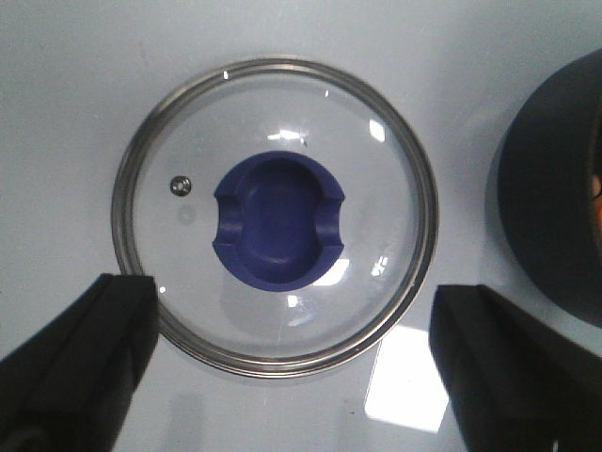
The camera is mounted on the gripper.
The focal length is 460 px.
### Tell me how much more distant pixel (405, 164) is than pixel (563, 269).
Pixel (405, 164) is 0.053 metres farther back.

### Find which of pixel (460, 426) and pixel (15, 135) lies farther from the camera.
Pixel (15, 135) is deeper.

### How far back from the lens is pixel (428, 270)?
Approximately 0.256 metres.

### How far from the camera would you say pixel (48, 268) is?
0.245 metres.

### How far do you reckon pixel (15, 135) is from pixel (405, 164)?
Roughly 0.210 metres in a straight line.

### In this picture, how far from the camera is pixel (39, 185)?
Around 0.245 metres.

### How far is pixel (428, 270) located from pixel (563, 269)?
Close to 0.069 metres.

